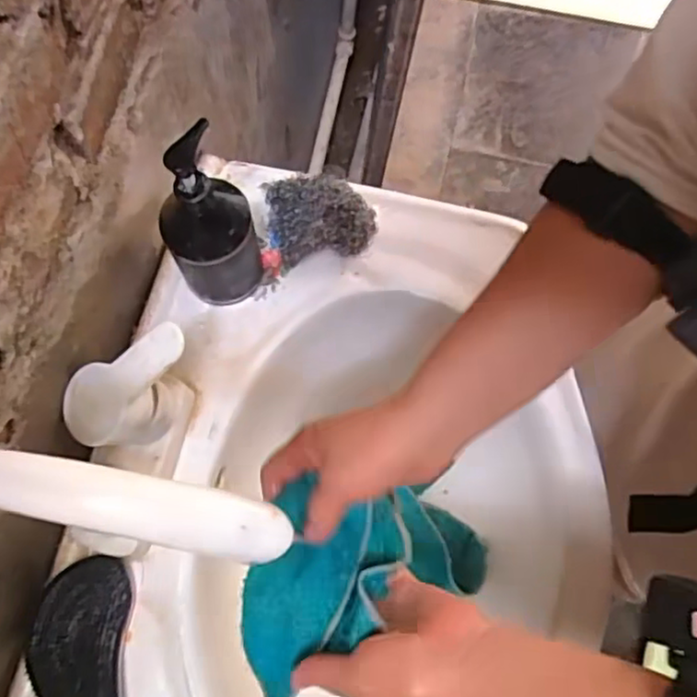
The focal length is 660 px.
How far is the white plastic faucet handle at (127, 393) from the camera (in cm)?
45.3
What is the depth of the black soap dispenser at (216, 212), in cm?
49.6
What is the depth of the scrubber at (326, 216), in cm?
57.3
